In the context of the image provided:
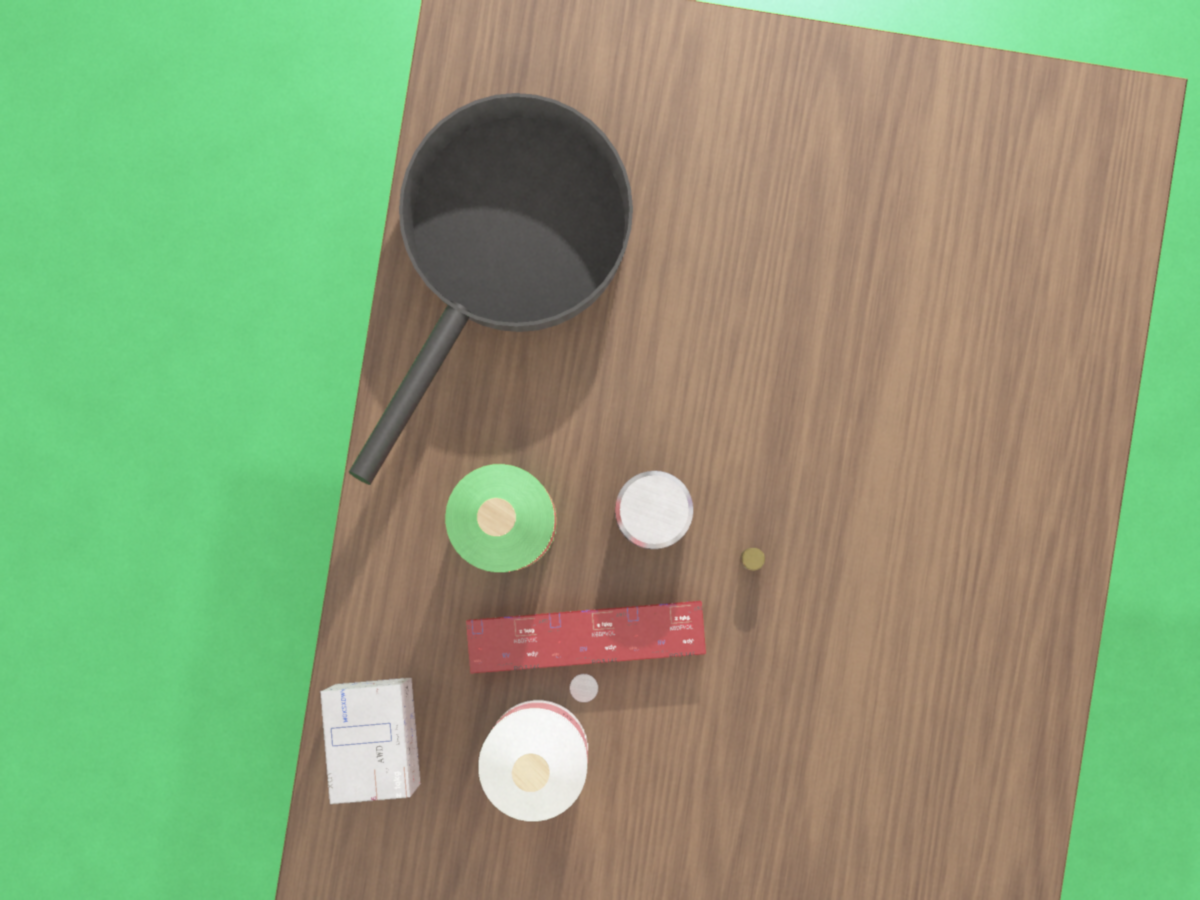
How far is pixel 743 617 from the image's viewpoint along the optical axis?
2927 mm

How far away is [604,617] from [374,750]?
0.25m

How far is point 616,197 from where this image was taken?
2.94 metres

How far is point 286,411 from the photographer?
3.74m

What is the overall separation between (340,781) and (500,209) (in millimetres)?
536

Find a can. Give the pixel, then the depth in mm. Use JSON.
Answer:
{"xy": [653, 510], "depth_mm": 2808}

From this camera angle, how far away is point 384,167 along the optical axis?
147.63 inches

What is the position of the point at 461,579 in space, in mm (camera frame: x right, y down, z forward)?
(-123, 115, 2928)

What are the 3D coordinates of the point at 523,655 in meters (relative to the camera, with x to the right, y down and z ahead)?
(-0.067, 0.179, 2.885)

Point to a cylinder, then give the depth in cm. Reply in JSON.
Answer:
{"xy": [752, 559], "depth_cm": 287.7}

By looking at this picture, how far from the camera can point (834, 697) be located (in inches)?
115.15

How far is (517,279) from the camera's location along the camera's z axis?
2933 millimetres

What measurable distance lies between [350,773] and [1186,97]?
148.1cm

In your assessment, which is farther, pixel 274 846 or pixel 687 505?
pixel 274 846

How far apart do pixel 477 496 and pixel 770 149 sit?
48.4 centimetres

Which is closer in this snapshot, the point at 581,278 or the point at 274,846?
the point at 581,278

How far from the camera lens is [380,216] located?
374.8cm

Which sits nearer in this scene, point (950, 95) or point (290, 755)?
point (950, 95)

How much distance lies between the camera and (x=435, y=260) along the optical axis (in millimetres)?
2933
